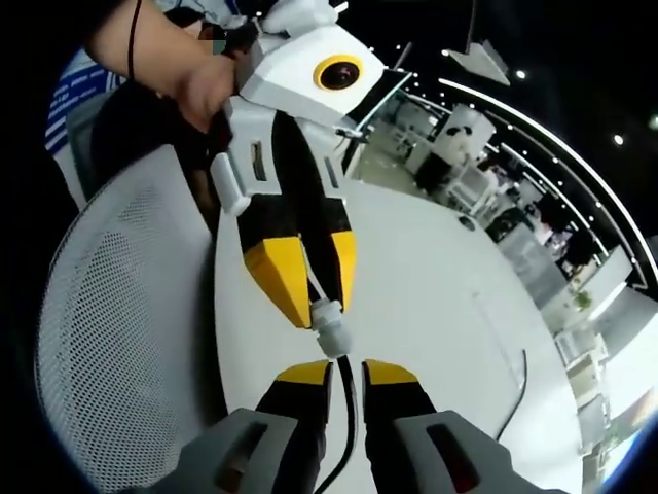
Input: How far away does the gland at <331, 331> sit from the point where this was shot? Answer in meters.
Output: Approx. 0.109 meters
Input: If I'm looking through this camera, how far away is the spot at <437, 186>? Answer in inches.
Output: Approx. 128.7 inches
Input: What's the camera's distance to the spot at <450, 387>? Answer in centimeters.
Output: Approx. 28.2 centimeters
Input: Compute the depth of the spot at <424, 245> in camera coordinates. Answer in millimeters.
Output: Approx. 559 millimeters
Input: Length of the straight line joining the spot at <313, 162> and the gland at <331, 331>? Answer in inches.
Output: Approx. 4.0 inches
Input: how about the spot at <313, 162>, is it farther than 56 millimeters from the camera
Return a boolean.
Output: True
